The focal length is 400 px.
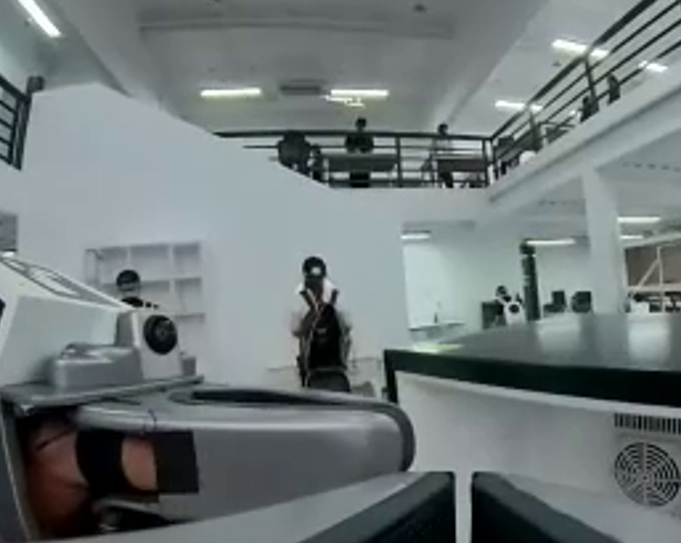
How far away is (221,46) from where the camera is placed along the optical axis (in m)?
5.783

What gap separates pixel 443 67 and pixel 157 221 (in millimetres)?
4781

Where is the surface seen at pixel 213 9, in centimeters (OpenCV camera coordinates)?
(-186.0, -345.4, 502.0)

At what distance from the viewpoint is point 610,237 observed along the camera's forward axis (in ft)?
9.311

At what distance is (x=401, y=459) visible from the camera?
0.388ft

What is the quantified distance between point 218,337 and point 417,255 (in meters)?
2.799

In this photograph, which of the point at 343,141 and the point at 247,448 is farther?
the point at 343,141

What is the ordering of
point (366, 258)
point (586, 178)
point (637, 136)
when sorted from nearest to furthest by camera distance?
point (637, 136), point (586, 178), point (366, 258)

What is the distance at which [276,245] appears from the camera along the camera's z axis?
4.193m

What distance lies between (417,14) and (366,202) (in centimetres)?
281.4

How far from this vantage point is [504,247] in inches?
217.95

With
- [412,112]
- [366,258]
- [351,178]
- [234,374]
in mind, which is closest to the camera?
[234,374]

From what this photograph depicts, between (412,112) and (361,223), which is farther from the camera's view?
(412,112)

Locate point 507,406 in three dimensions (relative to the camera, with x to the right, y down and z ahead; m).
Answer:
(0.210, 0.179, 0.473)

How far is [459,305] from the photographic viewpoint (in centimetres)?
531.6

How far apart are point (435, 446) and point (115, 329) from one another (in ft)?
1.183

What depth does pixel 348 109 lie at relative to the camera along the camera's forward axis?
6789 millimetres

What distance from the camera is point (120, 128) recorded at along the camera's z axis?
13.506ft

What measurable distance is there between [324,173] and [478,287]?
2.730 m

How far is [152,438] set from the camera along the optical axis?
127 mm

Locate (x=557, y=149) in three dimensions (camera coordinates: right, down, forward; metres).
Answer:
(2.055, -1.230, 3.428)

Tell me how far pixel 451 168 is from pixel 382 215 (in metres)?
1.637

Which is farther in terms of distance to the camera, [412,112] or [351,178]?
[412,112]
